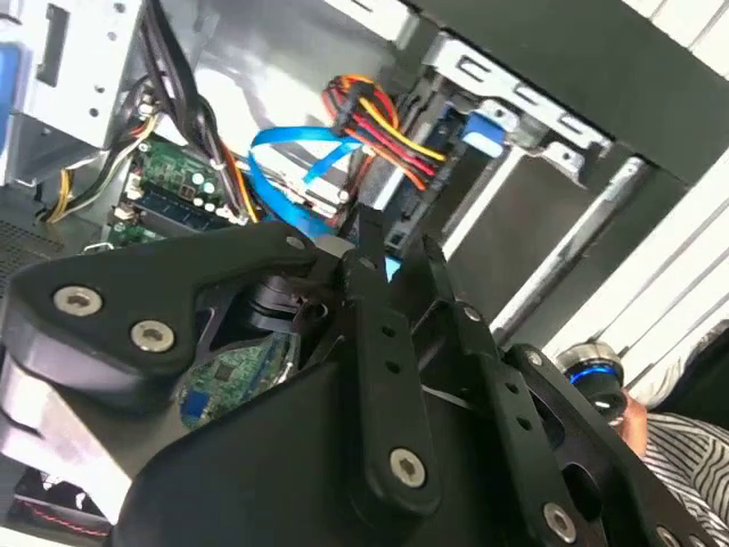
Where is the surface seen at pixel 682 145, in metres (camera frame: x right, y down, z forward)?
(0.124, -0.049, 0.173)

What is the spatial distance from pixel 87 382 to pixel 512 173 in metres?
0.308

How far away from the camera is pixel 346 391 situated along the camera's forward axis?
0.078 m

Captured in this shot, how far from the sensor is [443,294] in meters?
0.129

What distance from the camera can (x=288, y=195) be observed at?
0.979 ft

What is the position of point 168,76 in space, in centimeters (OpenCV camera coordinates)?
(-9.6, -9.6, 22.2)

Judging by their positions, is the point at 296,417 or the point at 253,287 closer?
the point at 296,417

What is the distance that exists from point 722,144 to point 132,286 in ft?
0.689

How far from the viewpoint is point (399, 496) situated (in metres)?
0.058

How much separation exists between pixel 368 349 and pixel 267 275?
33mm

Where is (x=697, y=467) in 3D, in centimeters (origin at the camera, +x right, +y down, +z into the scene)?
(50.3, 29.5, 67.0)

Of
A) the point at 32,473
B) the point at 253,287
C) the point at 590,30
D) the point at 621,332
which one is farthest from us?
the point at 621,332

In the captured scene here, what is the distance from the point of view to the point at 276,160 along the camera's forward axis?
0.345 metres

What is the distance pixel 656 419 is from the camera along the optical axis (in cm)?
73.0

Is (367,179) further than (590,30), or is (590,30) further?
(367,179)

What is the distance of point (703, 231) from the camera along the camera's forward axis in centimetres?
38.8

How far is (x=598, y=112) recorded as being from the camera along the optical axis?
6.58 inches

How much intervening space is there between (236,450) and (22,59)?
0.183 metres

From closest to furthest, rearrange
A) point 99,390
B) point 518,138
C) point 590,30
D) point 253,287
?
point 99,390, point 253,287, point 590,30, point 518,138

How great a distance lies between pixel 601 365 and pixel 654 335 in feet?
0.215

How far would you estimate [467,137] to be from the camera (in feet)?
0.601

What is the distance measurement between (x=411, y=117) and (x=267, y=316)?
16.3 centimetres

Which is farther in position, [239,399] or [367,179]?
[239,399]
